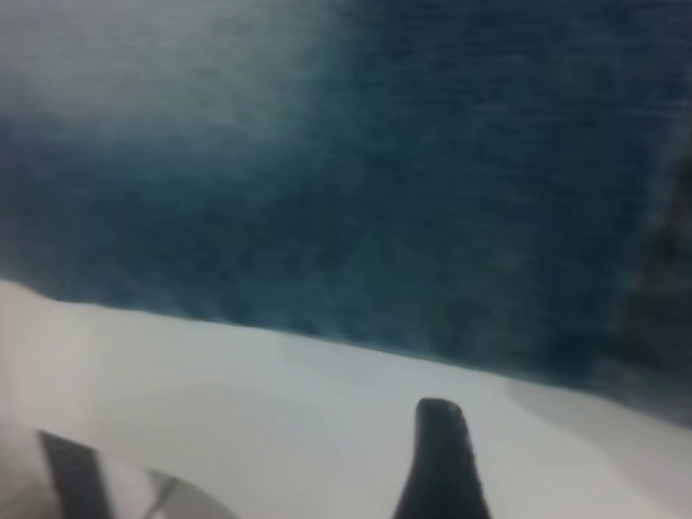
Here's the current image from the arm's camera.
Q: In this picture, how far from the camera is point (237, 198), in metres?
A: 0.190 metres.
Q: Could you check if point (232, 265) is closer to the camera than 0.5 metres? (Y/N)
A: Y.
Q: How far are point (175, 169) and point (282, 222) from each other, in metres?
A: 0.042 metres.
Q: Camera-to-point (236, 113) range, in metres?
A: 0.182 metres.
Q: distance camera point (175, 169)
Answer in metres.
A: 0.202 metres.
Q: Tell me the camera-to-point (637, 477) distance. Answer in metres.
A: 0.163 metres.
